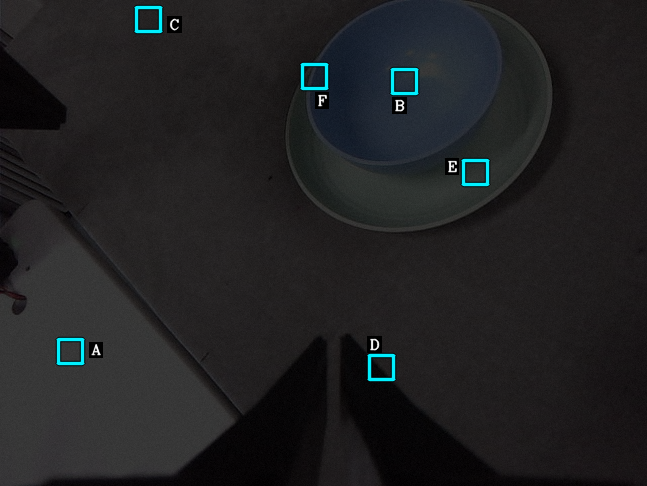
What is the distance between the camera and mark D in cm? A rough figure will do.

Seen from the camera, mark D lies at a depth of 31 centimeters.

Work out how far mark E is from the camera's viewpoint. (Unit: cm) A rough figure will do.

Looking through the camera, mark E is about 33 centimeters away.

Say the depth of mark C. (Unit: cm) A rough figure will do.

From where the picture was taken, mark C is about 53 centimeters away.

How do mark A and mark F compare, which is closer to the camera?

Between mark A and mark F, the lens is nearest to mark F.

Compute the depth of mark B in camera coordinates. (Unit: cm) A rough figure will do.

From the viewpoint of this photo, mark B is 37 centimeters away.

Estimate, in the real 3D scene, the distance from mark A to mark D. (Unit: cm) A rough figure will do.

The direct distance between mark A and mark D works out to 28 centimeters.

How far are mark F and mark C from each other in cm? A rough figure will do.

Measured in 3D, the distance from mark F to mark C is 31 centimeters.

